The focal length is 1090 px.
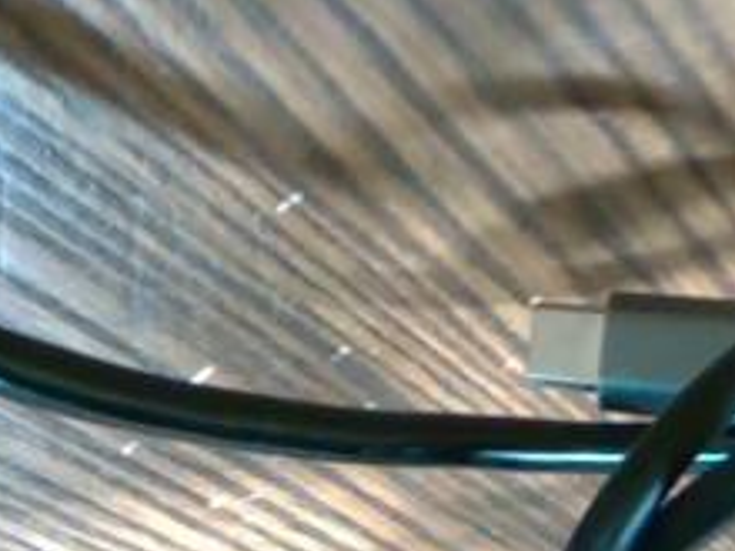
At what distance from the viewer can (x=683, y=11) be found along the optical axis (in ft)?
0.325

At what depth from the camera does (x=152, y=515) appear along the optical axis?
0.128 meters

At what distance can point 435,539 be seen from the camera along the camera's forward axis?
14.1cm

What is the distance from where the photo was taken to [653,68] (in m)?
0.102

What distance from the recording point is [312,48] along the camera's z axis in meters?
0.096

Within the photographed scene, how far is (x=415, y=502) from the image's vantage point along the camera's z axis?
13.5cm

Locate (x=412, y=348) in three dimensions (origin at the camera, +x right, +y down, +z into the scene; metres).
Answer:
(0.005, 0.008, 0.119)

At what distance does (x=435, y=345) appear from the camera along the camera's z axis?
120 millimetres

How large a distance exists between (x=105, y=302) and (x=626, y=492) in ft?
0.175

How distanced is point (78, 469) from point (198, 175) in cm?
3.9

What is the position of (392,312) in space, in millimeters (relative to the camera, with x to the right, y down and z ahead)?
(3, 4, 115)

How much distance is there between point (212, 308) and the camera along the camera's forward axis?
111 millimetres

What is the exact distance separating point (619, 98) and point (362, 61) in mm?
25

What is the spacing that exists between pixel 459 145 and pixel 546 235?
1.5 centimetres

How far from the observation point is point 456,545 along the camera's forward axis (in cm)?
14.2

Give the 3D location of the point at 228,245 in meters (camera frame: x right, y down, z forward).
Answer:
(-0.013, -0.003, 0.107)
